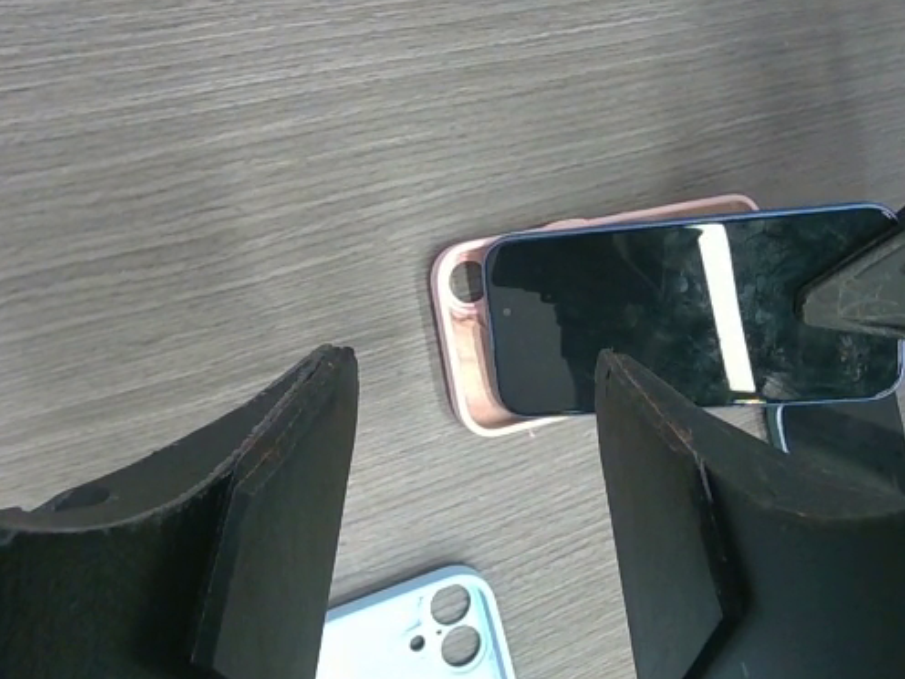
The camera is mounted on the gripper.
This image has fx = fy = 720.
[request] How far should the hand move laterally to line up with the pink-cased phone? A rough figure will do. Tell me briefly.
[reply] Close to 7 mm left.
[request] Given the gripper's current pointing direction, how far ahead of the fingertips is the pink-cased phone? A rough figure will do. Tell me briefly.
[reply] Looks like 83 mm.
